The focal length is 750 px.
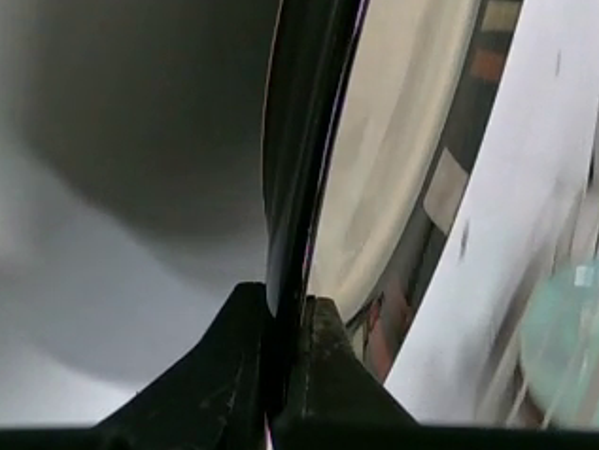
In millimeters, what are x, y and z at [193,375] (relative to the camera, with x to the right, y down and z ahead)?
(-14, 19, 96)

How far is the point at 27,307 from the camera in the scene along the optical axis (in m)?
0.156

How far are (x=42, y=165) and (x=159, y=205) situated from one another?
0.042m

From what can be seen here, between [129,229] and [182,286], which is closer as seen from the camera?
[129,229]

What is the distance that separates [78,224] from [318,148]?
73mm

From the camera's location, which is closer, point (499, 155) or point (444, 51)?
point (444, 51)

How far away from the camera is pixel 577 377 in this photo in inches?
29.09

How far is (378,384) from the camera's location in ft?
0.307

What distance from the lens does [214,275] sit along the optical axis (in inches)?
8.65

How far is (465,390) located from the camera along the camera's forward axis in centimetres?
71.6

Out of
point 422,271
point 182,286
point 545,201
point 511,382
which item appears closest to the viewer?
point 182,286

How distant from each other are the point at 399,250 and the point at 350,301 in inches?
1.44

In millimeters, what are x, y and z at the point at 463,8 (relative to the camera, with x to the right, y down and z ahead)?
(56, -73, 249)

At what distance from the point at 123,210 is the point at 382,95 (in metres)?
0.094

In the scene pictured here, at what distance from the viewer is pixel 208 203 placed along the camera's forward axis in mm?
204

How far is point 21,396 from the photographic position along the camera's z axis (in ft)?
0.539

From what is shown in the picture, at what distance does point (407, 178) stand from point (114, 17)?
129 mm

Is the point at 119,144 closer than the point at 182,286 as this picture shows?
Yes

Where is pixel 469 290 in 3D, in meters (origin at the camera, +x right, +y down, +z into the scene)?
(0.130, 0.050, 0.563)

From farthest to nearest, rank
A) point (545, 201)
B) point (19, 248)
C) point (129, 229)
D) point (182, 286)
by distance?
point (545, 201), point (182, 286), point (129, 229), point (19, 248)

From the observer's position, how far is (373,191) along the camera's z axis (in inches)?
9.30

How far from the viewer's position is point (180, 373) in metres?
0.097

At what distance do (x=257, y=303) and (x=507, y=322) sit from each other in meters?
0.710
